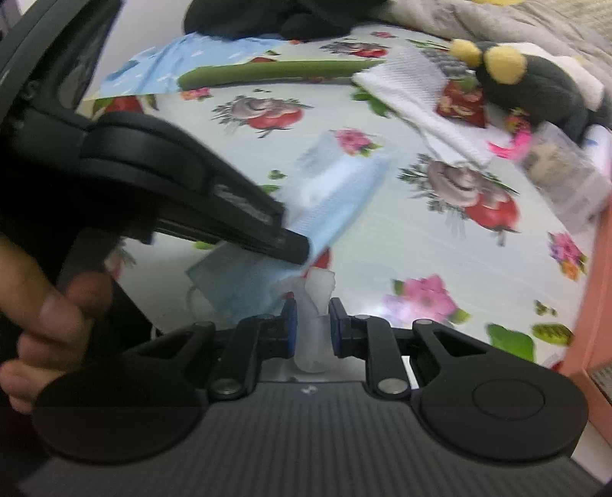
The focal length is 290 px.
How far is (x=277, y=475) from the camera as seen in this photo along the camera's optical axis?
0.04 m

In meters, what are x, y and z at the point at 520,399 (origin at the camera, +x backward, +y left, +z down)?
(-0.045, -0.050, 0.038)

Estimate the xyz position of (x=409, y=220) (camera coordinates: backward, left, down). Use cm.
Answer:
(-22.3, -8.1, -1.5)

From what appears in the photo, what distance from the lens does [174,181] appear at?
2.81 inches

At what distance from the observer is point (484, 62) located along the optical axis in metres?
0.29

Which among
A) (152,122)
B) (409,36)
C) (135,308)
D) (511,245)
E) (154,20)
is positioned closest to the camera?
(152,122)

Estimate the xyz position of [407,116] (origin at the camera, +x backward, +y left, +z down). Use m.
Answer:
(-0.296, -0.113, -0.143)

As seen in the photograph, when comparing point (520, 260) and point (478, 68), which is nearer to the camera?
point (520, 260)

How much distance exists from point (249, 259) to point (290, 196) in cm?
7.6

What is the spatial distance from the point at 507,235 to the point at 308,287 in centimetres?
18.6

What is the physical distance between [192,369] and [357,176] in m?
0.22

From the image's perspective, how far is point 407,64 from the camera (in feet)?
1.00

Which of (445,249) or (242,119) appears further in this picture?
(242,119)

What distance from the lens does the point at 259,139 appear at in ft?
0.95

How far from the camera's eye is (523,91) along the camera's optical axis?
0.778 feet

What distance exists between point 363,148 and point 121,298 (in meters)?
0.26

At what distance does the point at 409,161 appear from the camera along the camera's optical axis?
0.26 metres

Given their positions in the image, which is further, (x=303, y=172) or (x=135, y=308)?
(x=303, y=172)

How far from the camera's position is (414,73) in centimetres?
30.5

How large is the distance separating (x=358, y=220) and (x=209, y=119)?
0.767 ft

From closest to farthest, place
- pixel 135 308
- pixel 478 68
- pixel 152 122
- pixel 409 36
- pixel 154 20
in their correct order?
pixel 152 122, pixel 135 308, pixel 478 68, pixel 409 36, pixel 154 20

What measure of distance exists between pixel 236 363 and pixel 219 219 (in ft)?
0.16

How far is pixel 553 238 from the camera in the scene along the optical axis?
0.667ft
